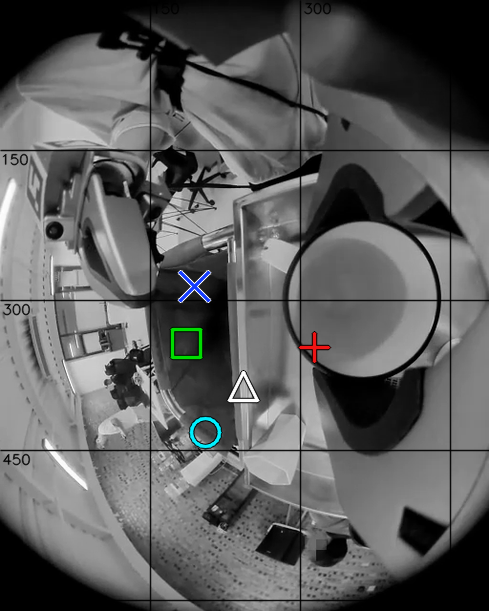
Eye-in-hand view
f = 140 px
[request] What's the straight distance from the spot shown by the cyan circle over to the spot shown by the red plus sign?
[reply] 38.0 cm
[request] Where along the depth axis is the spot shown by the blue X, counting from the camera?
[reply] 38.3 cm
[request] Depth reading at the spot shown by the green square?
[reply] 38.9 cm
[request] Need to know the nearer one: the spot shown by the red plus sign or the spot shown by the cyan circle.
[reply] the spot shown by the red plus sign
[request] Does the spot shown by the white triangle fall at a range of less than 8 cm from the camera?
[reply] no
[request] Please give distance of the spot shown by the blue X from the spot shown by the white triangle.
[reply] 29.1 cm
